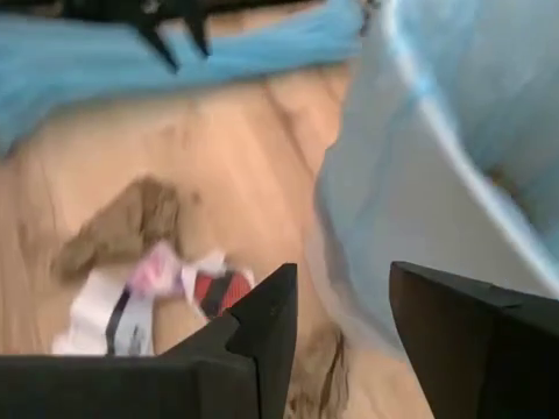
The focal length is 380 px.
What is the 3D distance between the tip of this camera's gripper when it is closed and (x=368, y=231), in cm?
11.1

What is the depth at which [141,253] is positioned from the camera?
1.256ft

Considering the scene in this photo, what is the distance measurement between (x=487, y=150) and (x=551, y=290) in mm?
232

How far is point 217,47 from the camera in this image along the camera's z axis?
1.577 feet

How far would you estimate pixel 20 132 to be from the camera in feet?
1.387

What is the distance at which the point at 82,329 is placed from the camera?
0.345 metres

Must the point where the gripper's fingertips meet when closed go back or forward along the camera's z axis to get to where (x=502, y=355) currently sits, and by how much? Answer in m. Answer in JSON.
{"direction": "back", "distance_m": 0.052}

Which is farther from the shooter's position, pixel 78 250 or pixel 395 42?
pixel 78 250

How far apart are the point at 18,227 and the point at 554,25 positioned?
48.6 centimetres

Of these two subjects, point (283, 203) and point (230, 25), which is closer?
point (283, 203)

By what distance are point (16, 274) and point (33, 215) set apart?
60mm

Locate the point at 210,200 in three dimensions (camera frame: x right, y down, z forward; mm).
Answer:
(-77, -10, 432)

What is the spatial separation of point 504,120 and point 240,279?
0.274 m

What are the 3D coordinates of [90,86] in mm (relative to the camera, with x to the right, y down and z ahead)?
(-211, -138, 438)

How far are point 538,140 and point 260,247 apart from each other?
28.3 cm

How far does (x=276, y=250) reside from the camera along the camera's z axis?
417 mm

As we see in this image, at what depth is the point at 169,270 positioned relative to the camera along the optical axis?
1.208 feet

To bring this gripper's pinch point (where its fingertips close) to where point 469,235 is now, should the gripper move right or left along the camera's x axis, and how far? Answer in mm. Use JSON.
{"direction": "right", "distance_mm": 58}

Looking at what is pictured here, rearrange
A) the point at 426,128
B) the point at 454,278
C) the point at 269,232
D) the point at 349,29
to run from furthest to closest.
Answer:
1. the point at 349,29
2. the point at 269,232
3. the point at 426,128
4. the point at 454,278

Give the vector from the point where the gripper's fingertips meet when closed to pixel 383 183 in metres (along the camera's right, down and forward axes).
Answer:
(0.034, -0.033, 0.078)

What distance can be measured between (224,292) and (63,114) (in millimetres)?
284

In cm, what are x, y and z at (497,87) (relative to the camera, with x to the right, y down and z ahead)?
(15.6, -8.7, 25.8)

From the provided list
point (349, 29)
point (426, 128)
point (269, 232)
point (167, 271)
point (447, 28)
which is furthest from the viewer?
point (349, 29)

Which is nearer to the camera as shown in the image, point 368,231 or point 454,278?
point 454,278

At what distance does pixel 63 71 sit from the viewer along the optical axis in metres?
0.424

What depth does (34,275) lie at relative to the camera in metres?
0.376

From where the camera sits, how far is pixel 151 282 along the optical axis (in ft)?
1.185
